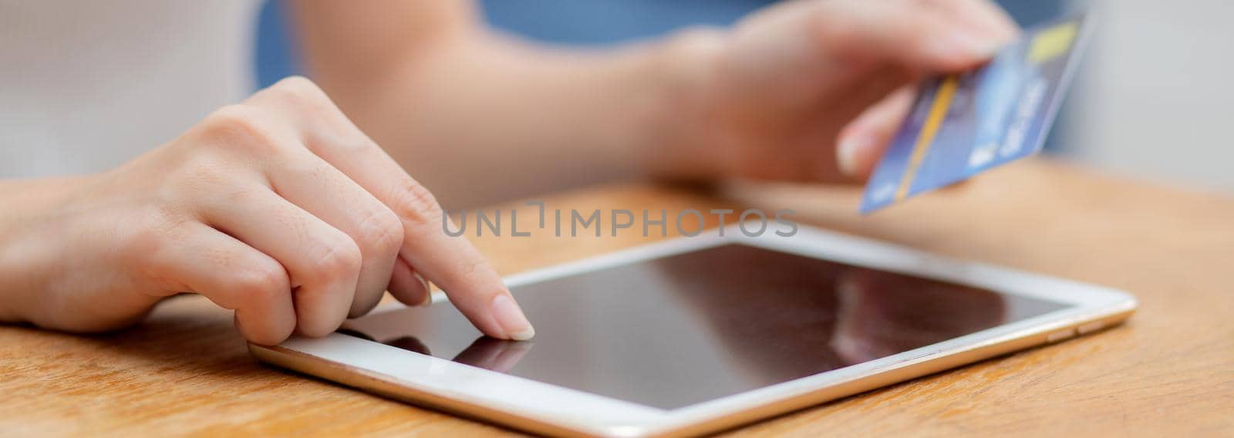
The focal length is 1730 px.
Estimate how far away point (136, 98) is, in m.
0.735
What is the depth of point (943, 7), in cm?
60.2
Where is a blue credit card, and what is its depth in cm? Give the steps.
Position in the image: (979, 115)
Opposite edges: (861, 209), (1090, 26)
Size in pixels = sqrt((1090 - 861)^2 + (209 - 26)^2) = 293 px
Actual size ≈ 9.0 cm
Depth = focal length * actual size / size in pixels = 1730 * 9.0 / 293 = 53.1 cm
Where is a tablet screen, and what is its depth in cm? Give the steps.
Position in the image: (706, 324)
Opposite edges: (345, 333), (1061, 304)
Size in pixels = sqrt((1061 - 345)^2 + (333 - 304)^2) = 717 px
Actual size ≈ 18.5 cm
Depth = focal length * actual size / size in pixels = 1730 * 18.5 / 717 = 44.6 cm
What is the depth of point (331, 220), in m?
0.419
